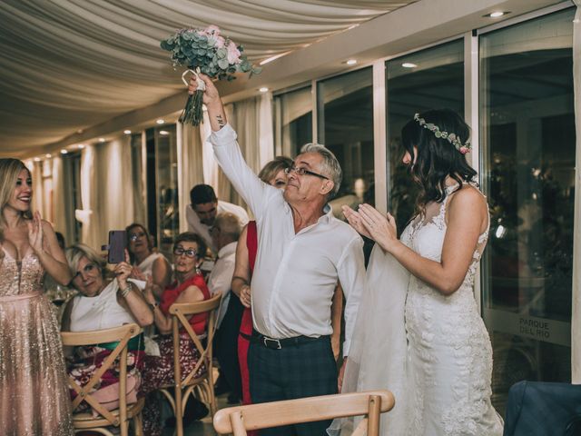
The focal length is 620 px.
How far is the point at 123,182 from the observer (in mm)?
9672

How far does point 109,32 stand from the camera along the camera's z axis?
13.1 ft

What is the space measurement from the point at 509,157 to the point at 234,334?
2.16 metres

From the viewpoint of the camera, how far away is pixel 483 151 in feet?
12.6

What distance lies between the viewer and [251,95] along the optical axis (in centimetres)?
603

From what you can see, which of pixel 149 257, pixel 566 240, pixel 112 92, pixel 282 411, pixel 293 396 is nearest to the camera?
pixel 282 411

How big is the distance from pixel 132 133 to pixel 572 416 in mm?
8225

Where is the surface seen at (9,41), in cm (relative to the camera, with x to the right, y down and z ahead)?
(-203, -128, 448)

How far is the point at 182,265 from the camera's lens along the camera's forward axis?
4.08 meters

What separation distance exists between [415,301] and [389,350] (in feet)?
0.76

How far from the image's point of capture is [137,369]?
3.48 meters

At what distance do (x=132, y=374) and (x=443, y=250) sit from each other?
1994 millimetres

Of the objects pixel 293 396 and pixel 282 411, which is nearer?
pixel 282 411

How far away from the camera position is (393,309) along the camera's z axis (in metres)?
2.51

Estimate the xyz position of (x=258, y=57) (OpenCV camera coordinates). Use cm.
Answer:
(-26, -130, 503)

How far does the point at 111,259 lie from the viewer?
128 inches

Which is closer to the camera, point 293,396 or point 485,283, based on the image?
point 293,396

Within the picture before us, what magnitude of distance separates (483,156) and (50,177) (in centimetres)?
1167

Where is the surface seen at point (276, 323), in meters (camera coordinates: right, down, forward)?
(-0.06, 0.43, 2.53)

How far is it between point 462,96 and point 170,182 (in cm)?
517

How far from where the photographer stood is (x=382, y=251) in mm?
2623

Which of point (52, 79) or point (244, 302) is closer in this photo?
point (244, 302)

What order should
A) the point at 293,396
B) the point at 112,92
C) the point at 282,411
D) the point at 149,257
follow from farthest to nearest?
the point at 112,92 → the point at 149,257 → the point at 293,396 → the point at 282,411
